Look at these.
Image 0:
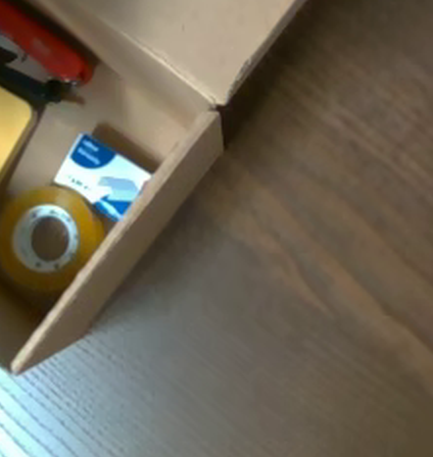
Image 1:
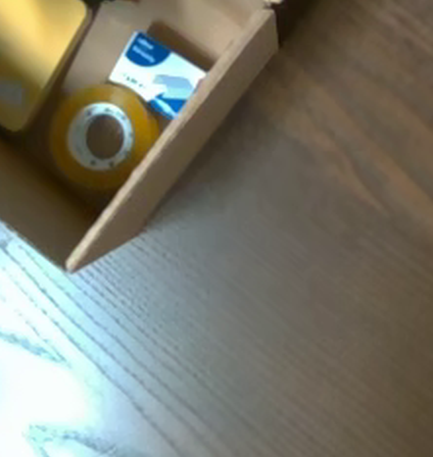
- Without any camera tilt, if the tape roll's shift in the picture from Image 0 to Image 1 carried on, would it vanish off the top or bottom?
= top
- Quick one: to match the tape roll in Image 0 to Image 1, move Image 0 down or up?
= up
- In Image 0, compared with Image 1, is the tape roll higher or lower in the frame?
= lower
